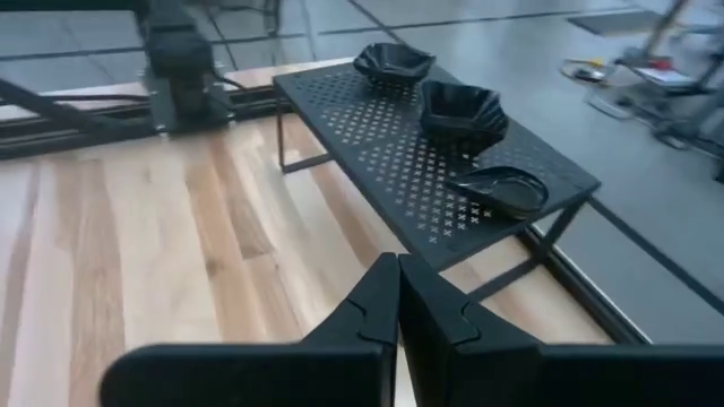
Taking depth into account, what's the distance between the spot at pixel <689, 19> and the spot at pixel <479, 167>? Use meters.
About 4.45 m
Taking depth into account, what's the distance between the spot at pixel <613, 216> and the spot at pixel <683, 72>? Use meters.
About 2.07 m
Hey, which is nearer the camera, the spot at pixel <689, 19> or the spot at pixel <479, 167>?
The spot at pixel <479, 167>
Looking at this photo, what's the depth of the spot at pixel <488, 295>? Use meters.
About 0.46 m
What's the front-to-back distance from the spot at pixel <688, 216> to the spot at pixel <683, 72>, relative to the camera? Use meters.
About 1.03 m
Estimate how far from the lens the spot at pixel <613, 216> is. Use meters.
About 1.93 m
